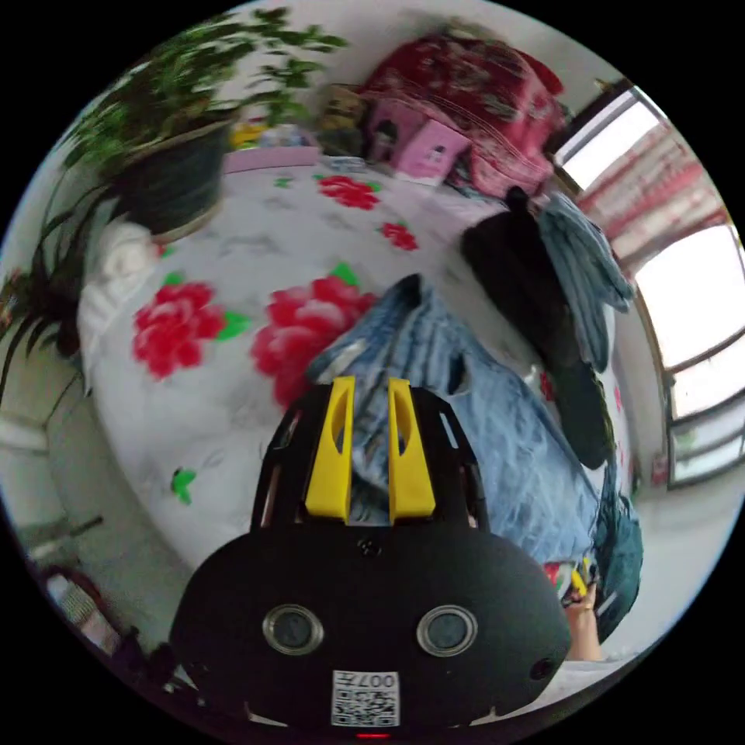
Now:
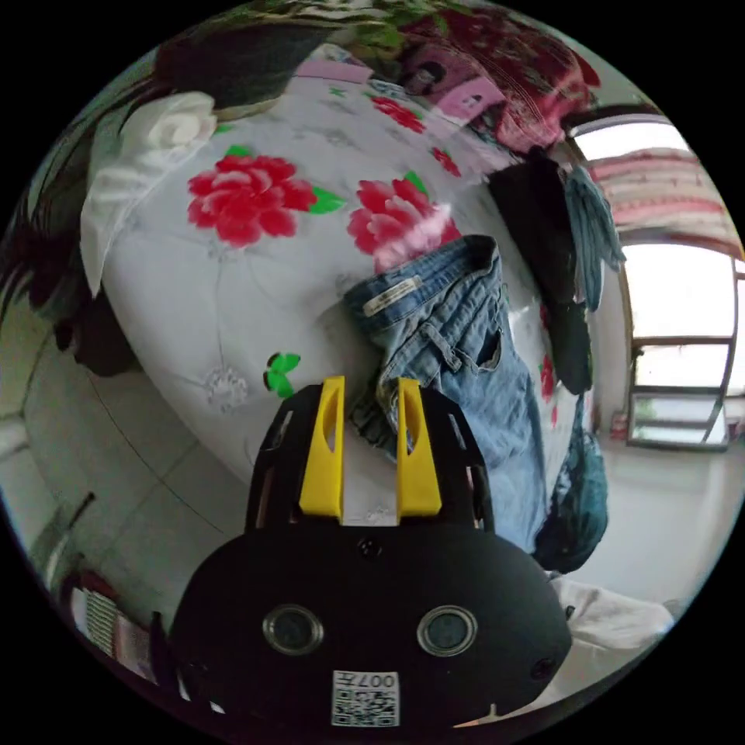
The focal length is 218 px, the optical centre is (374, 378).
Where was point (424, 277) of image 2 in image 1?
moved
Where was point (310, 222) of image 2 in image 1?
[215, 350]
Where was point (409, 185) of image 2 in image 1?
[334, 282]
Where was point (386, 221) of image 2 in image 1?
[294, 333]
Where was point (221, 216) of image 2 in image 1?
[152, 350]
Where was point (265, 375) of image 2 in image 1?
[172, 484]
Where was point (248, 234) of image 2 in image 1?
[167, 367]
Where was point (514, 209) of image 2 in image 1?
[491, 270]
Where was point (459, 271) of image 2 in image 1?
moved
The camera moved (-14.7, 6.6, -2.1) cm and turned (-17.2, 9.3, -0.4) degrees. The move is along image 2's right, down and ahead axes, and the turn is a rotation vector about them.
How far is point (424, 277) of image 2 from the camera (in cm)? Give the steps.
Same point in image 1: it moved, so can't triangulate
Estimated depth ≈ 19.5 cm
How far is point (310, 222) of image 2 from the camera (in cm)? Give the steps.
Same point in image 1: (215, 350)
Lens distortion: too large to triangulate
Estimated depth ≈ 17.9 cm
